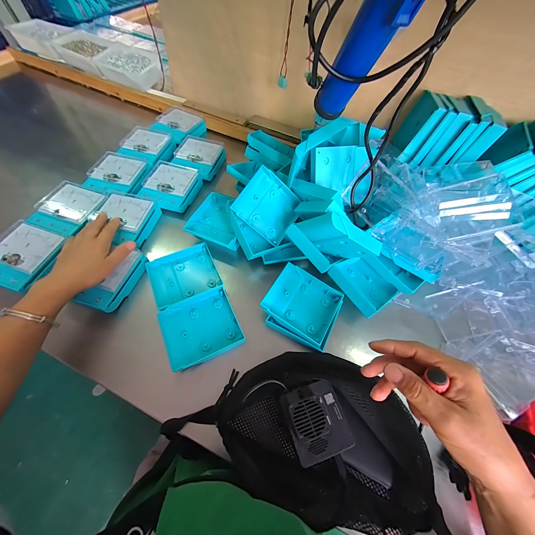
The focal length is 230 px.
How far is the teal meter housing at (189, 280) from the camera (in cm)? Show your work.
Edge pixels: (151, 289), (214, 263)
True span: about 12.6 cm
Apparent span = sqrt((214 - 151)^2 + (289 - 263)^2) = 68 px
Distance from the camera = focal length * true span / apparent span = 230 * 12.6 / 68 = 42.6 cm
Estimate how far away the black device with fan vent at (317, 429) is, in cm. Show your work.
Edge pixels: (301, 386), (330, 458)
True span: about 9.6 cm
Apparent span = sqrt((330 - 301)^2 + (458 - 386)^2) = 78 px
Distance from the camera = focal length * true span / apparent span = 230 * 9.6 / 78 = 28.3 cm
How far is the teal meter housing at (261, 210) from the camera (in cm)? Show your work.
Edge pixels: (246, 185), (294, 220)
True span: about 11.6 cm
Apparent span = sqrt((294 - 246)^2 + (220 - 185)^2) = 59 px
Distance from the camera = focal length * true span / apparent span = 230 * 11.6 / 59 = 45.2 cm
